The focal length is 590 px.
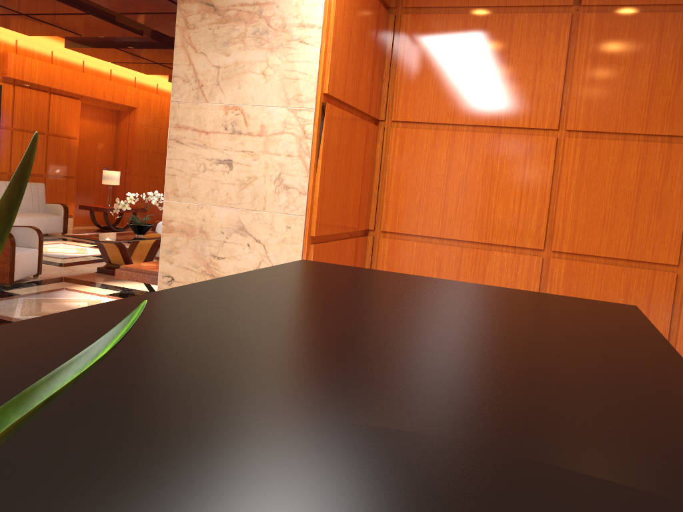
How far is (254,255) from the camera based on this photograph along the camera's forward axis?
134 inches

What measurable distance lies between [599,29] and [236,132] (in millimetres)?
2402

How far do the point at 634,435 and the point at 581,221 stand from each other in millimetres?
3488

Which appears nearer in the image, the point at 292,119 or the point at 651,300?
the point at 292,119

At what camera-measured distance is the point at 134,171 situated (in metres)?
13.6

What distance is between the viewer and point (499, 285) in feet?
13.3

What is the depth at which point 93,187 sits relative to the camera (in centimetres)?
1314

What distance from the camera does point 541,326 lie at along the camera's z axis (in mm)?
1150

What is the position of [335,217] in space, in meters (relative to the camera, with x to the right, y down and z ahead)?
(-0.03, -0.09, 3.63)

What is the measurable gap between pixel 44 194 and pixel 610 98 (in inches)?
403

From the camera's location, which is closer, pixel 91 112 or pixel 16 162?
pixel 16 162

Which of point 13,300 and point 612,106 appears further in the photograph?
point 13,300

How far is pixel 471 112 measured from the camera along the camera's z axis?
4.07 metres

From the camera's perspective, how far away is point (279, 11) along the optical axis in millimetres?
3299

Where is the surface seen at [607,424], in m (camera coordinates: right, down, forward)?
(0.29, 0.21, 0.65)

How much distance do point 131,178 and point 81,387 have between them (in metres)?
13.8

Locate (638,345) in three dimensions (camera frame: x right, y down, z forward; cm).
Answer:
(54, 20, 106)

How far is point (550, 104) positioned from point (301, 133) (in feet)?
5.72

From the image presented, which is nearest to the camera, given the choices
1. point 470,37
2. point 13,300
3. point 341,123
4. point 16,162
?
point 341,123

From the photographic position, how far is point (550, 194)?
394 centimetres

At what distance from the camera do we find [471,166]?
161 inches

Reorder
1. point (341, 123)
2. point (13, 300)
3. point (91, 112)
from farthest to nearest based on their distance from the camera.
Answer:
point (91, 112), point (13, 300), point (341, 123)

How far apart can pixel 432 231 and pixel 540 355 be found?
3.29 meters
